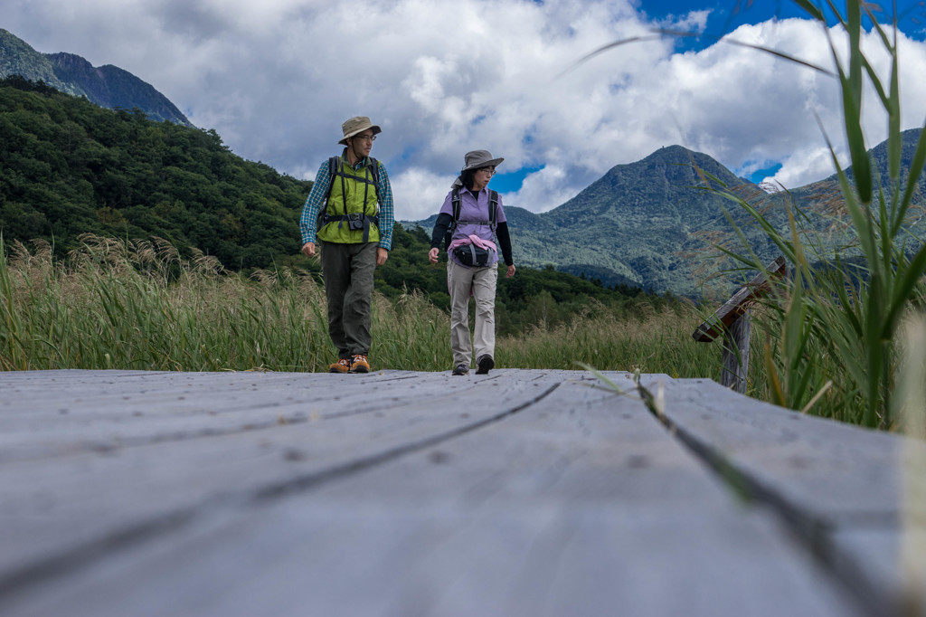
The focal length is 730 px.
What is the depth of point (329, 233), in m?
5.101
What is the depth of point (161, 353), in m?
5.334
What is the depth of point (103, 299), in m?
5.202
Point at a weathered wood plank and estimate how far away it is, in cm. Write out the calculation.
Location: (738, 303)
Opposite edges: (697, 341), (784, 261)
Size in the image = √((784 - 697)² + (341 - 261)²) = 118 px
Real size ≈ 68.4 cm
Distance from the camera = focal length · real size / size in the image = 730 · 68.4 / 118 = 423.2 cm
